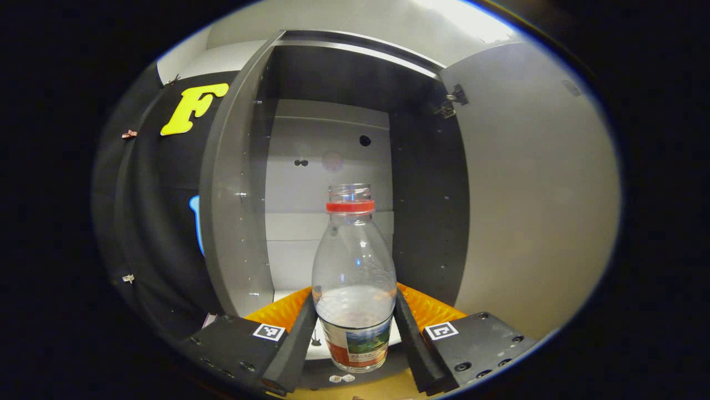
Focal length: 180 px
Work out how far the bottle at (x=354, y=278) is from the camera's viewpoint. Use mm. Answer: 92 mm
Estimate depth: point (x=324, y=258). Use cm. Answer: 10.4 cm
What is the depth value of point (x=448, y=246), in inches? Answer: 12.2 in
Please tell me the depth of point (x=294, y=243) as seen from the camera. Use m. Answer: 0.422 m
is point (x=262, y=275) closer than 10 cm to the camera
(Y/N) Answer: N
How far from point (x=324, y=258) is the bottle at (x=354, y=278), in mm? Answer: 24 mm
